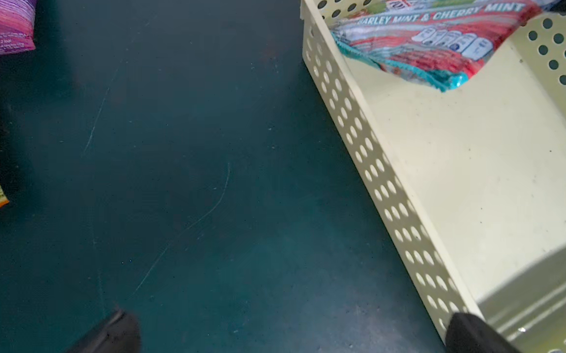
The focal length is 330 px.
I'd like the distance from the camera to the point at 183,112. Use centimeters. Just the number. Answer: 27.0
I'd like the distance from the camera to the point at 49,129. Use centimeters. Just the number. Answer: 26.4
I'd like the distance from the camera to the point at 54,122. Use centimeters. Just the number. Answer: 26.5
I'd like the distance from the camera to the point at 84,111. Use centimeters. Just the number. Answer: 26.8
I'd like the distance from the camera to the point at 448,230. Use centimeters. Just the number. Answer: 25.4
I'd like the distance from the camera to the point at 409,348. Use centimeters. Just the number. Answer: 23.9
